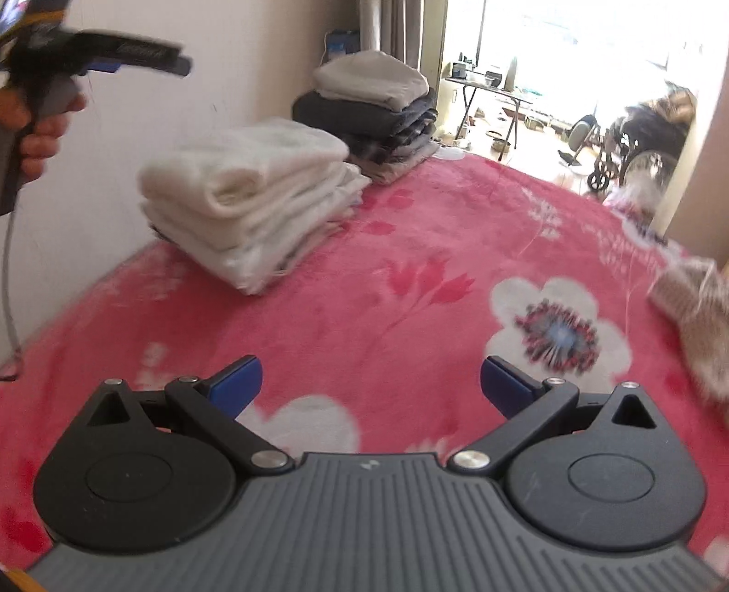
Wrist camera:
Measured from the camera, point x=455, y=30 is 76.5 in away.
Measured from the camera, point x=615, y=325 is 17.3 in away.
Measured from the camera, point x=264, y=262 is 15.8 in away.
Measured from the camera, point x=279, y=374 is 16.1 in away.
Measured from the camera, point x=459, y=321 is 18.4 in away.
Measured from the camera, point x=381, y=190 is 28.9 in away.
